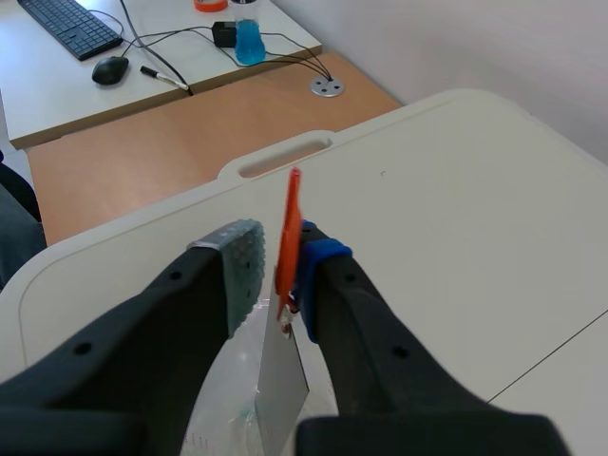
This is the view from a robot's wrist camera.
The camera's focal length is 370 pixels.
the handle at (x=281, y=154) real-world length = 13.3 cm.
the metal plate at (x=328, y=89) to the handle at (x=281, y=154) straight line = 49.3 cm.
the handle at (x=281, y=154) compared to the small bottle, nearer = The handle.
